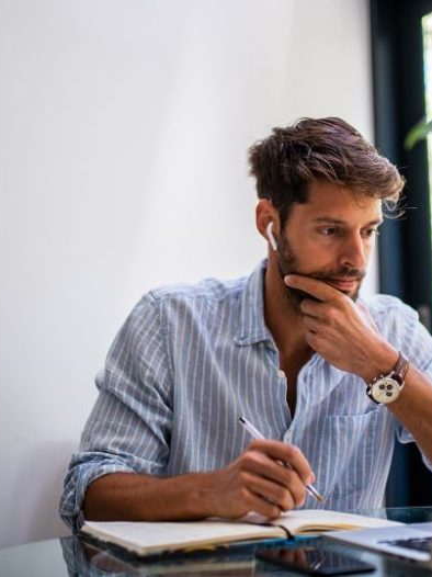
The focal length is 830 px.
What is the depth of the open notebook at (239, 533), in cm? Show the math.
Opposite edges: (91, 539), (399, 523)
True span ≈ 37.2 cm
Apparent span = sqrt((399 - 91)^2 + (539 - 523)^2) = 308 px
Depth = focal length * true span / apparent span = 830 * 37.2 / 308 = 100.2 cm
